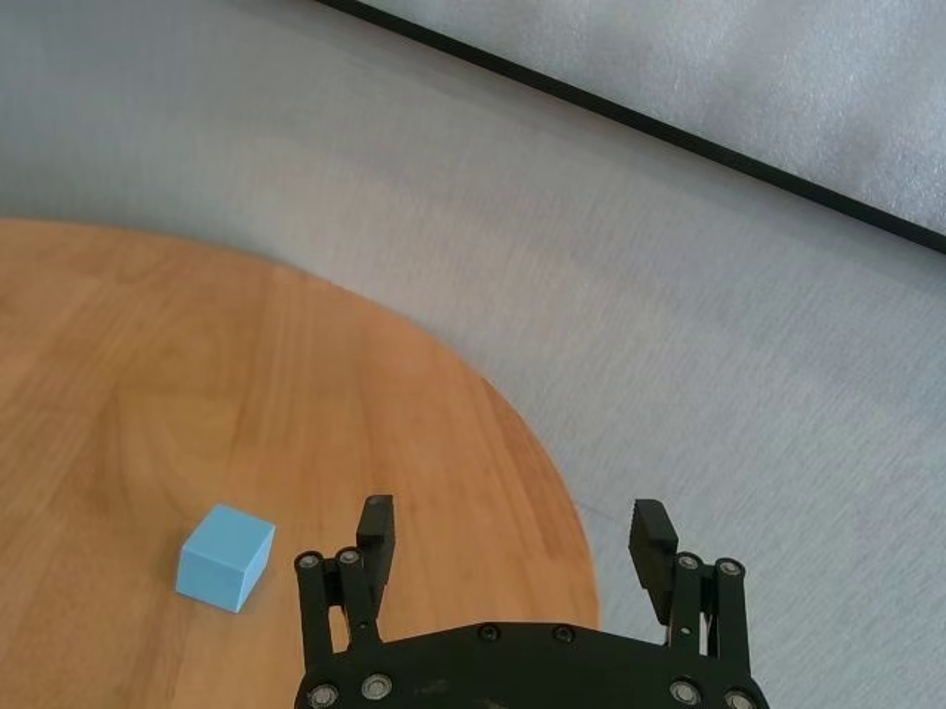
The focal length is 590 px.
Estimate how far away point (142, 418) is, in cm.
34.8
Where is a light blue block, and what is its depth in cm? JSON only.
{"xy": [225, 554], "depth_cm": 25.4}
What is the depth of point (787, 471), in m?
0.539
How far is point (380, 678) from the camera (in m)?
0.100
